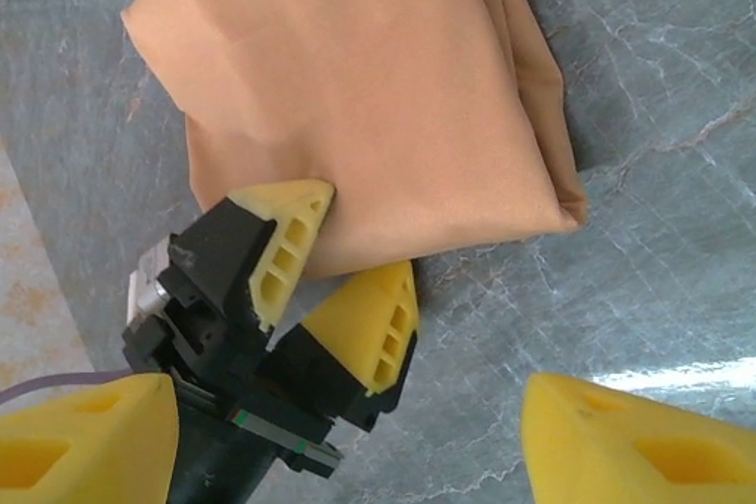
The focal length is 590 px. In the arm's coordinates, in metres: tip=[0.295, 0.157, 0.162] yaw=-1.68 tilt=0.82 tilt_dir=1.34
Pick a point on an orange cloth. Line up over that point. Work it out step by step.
Orange cloth: at (335, 24)
Where the gripper would land: (676, 178)
Offset right in the picture ≈ -0.118 m
Offset up in the picture ≈ 0.041 m
Picture right, in the arm's axes = (cos(yaw), sin(yaw)) = (cos(-1.68), sin(-1.68)) = (-0.109, -0.994)
Picture up, in the arm's axes = (-sin(yaw), cos(yaw)) = (0.994, -0.109)
Move = offset right × picture right + offset up × picture up = -0.118 × (-0.109, -0.994) + 0.041 × (0.994, -0.109) = (0.054, 0.113) m
New position = tip + move = (0.295, 0.157) + (0.054, 0.113) = (0.349, 0.270) m
Distance to move = √(0.054² + 0.113²) = 0.125 m
Lined up before the move (within 0.02 m)? 0.125 ≥ 0.02, so no
